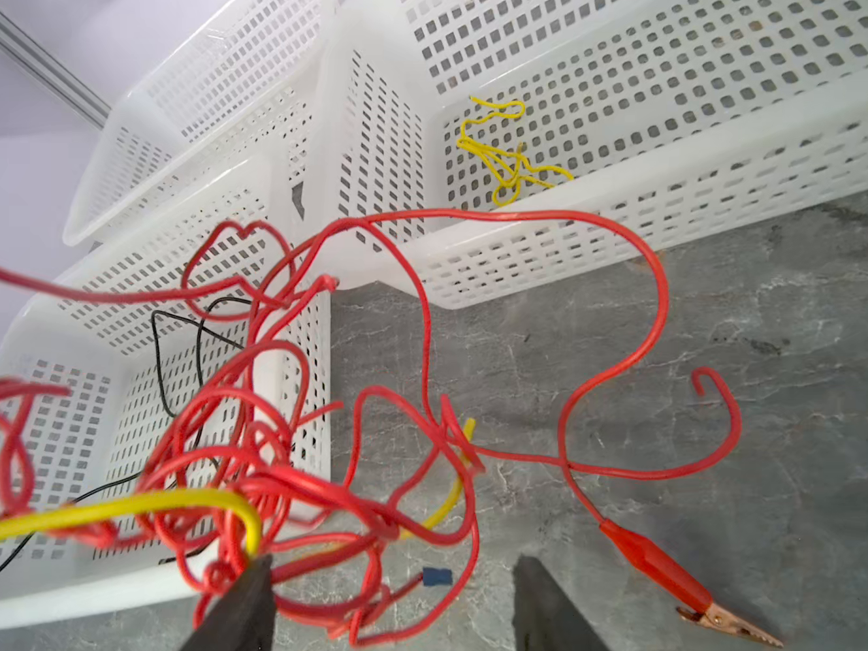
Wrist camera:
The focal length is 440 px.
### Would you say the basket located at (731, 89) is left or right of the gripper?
right

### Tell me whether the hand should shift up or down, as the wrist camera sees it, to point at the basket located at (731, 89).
up

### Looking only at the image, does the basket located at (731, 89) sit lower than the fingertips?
no

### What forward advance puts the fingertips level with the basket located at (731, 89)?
22.2 centimeters

